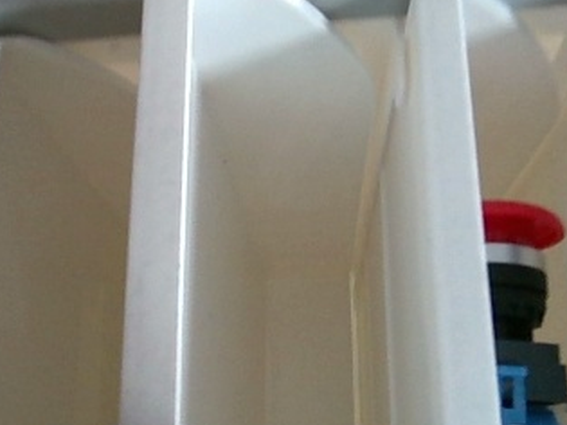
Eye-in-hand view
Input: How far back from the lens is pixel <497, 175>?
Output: Approximately 29.7 cm
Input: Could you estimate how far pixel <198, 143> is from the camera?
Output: Approximately 20.4 cm
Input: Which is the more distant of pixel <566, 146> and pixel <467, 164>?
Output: Pixel <566, 146>
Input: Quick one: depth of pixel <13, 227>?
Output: Approximately 20.7 cm
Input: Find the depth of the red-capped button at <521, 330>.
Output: Approximately 18.9 cm
